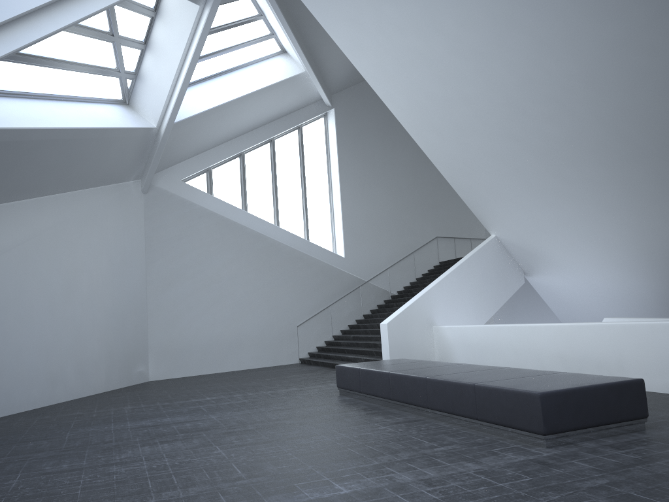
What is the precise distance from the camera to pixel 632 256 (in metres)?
13.6

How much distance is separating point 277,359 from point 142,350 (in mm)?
4677

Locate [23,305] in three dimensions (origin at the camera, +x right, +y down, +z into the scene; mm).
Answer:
(-6475, 1137, 12076)

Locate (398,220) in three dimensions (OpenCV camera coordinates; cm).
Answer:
(262, -125, 2387)

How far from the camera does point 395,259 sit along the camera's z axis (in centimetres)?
2349

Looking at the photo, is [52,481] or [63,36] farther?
[63,36]

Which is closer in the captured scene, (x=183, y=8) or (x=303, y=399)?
(x=303, y=399)

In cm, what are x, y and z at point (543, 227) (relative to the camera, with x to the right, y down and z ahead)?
(554, -63, 1538)

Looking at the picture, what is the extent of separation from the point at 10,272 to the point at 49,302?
4.39ft

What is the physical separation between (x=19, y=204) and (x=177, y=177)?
620 cm

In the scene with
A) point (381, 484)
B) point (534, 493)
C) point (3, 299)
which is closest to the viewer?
point (534, 493)

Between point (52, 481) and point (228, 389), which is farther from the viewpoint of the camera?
point (228, 389)

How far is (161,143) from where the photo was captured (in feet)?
53.0

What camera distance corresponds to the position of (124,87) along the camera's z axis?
1511cm

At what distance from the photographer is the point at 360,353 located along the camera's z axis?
17091mm

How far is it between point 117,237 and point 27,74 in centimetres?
526

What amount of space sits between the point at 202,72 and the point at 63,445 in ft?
41.1

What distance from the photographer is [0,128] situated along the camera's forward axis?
10.4 m

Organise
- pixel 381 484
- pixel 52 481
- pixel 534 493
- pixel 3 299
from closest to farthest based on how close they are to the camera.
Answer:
pixel 534 493 → pixel 381 484 → pixel 52 481 → pixel 3 299

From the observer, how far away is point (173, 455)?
682 cm

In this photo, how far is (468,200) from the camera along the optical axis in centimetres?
1725

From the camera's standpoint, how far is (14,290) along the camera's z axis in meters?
11.8

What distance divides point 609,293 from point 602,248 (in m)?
2.65
